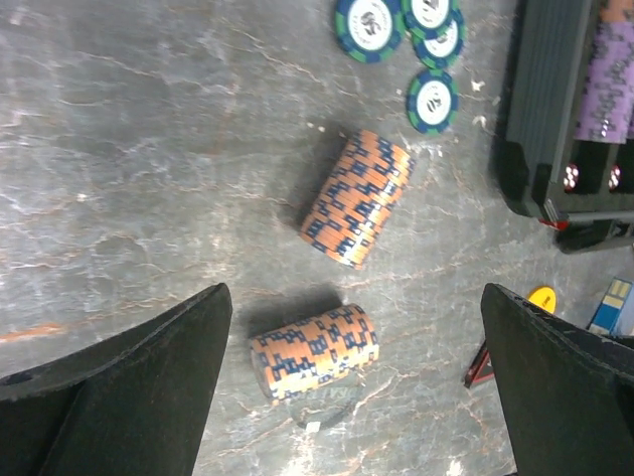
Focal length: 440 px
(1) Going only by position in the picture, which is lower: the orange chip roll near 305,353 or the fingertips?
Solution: the orange chip roll near 305,353
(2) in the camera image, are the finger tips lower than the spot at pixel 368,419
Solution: no
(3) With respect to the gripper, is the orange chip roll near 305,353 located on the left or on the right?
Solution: left
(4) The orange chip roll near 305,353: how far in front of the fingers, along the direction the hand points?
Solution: roughly 2.3 centimetres
